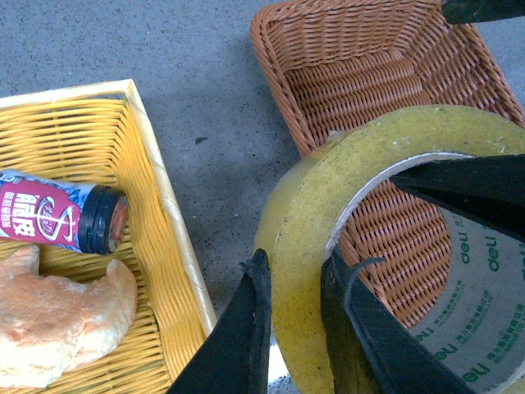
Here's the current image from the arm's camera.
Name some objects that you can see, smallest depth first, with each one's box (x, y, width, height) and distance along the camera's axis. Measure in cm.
purple snack canister: [0, 169, 128, 85]; 20.7 cm
yellow basket: [0, 80, 215, 313]; 25.0 cm
brown wicker basket: [250, 0, 275, 327]; 35.8 cm

